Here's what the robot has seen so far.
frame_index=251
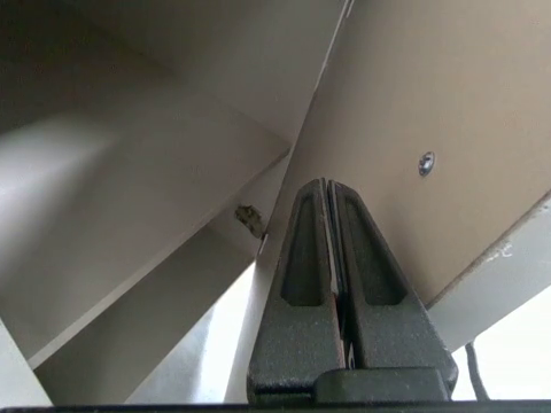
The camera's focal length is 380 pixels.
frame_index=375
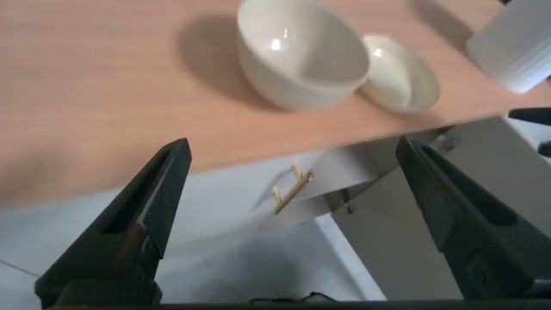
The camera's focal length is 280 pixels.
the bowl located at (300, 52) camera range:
14.1 inches
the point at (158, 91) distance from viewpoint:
11.1 inches
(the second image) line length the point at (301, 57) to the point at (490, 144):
17.7 inches
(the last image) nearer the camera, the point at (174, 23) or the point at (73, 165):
the point at (73, 165)
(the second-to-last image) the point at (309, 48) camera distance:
17.0 inches
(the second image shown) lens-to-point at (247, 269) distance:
38.2 inches
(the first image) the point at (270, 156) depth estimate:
19.9 inches
